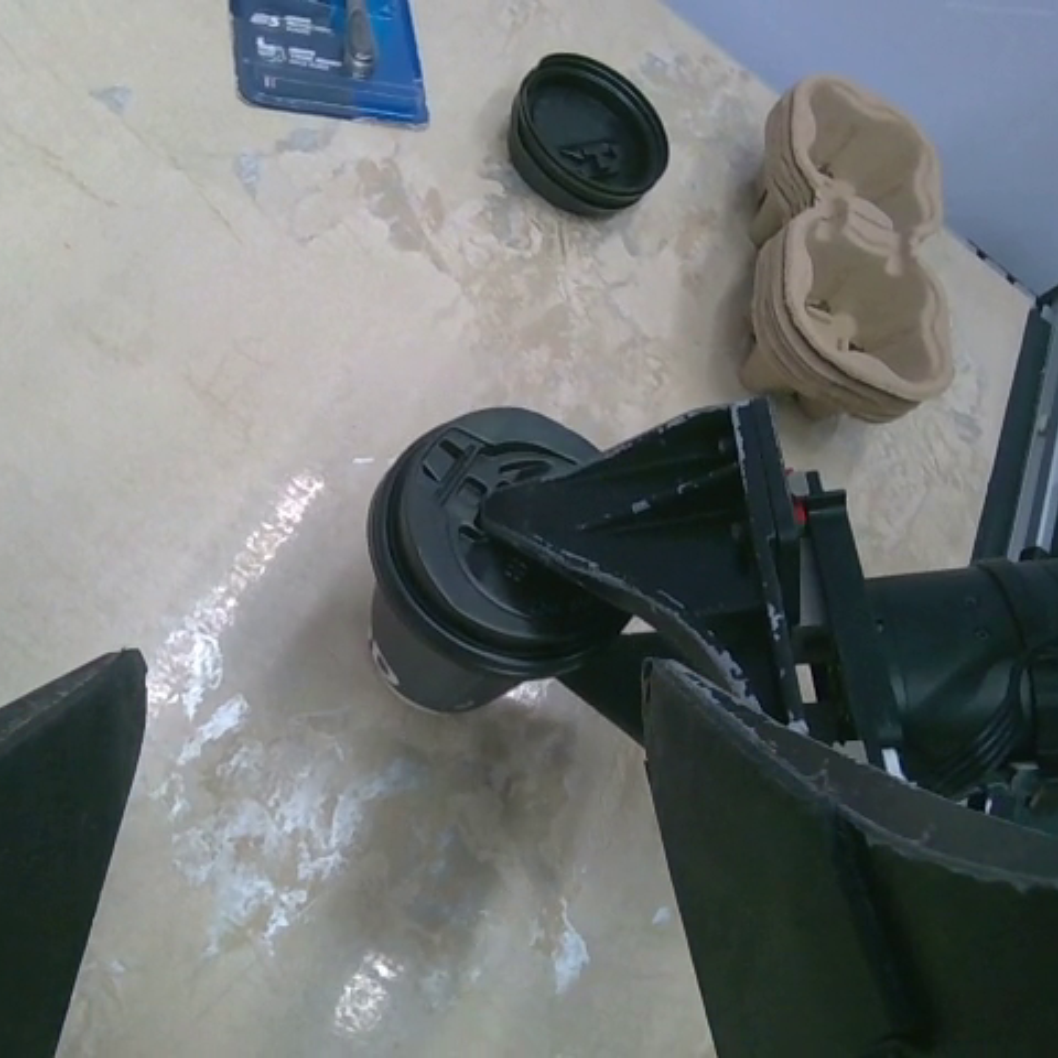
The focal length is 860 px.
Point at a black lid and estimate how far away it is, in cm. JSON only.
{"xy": [587, 142], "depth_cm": 48.3}
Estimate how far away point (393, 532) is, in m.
0.260
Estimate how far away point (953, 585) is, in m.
0.222
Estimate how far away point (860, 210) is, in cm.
46.7
